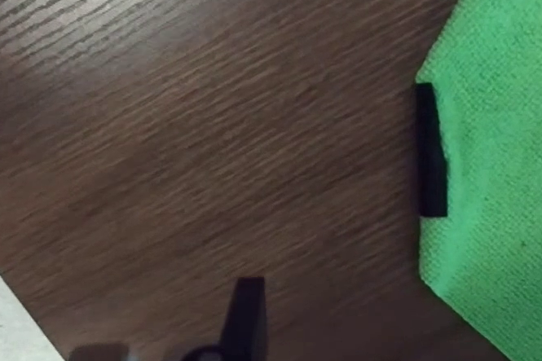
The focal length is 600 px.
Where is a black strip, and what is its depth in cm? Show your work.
Position in the image: (432, 169)
Edges: (429, 83), (433, 216)
Span in the image = sqrt((433 - 429)^2 + (216 - 83)^2) = 133 px
Actual span: about 5.2 cm
Depth = focal length * actual span / span in the image = 600 * 5.2 / 133 = 23.5 cm
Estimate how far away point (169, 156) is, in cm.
23.5
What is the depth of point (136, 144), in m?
0.233
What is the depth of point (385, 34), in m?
0.224
